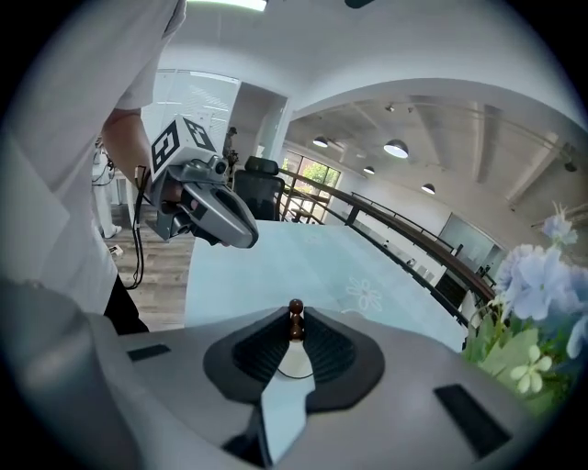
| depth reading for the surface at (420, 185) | 147.7 in |
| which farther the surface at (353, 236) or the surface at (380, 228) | The surface at (380, 228) |
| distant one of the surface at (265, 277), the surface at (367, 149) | The surface at (367, 149) |
